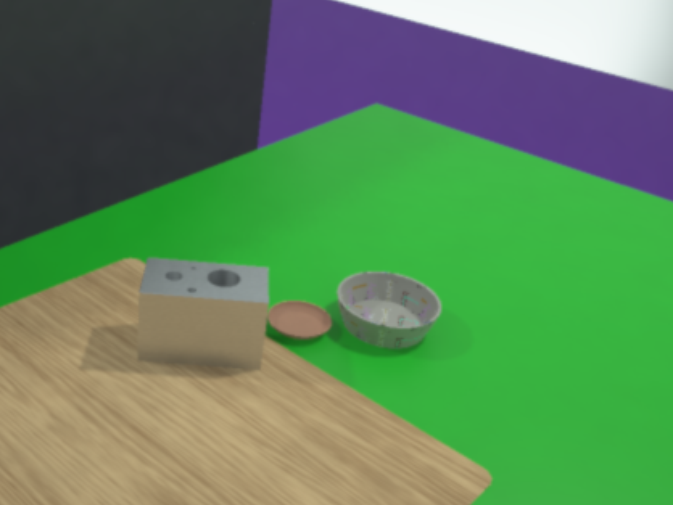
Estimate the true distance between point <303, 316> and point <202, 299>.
14.8 centimetres
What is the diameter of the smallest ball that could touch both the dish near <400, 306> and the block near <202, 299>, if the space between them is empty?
7.6 centimetres
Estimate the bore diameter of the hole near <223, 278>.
2.9 centimetres
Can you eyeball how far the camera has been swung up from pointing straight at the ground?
62 degrees
